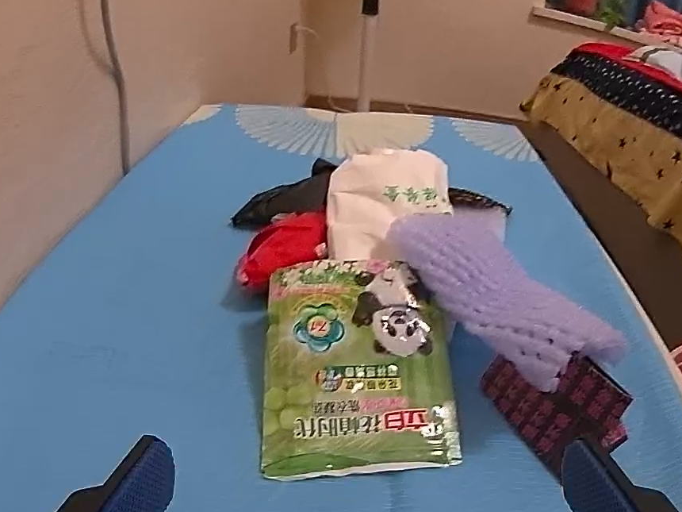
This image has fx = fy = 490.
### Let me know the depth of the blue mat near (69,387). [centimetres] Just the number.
23.7

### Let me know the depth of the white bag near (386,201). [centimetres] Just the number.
31.2

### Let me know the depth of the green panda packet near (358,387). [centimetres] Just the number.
24.8

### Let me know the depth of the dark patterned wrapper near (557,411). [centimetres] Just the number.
23.1

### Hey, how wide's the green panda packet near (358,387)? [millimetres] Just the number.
98

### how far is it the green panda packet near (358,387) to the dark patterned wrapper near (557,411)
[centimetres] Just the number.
10.2

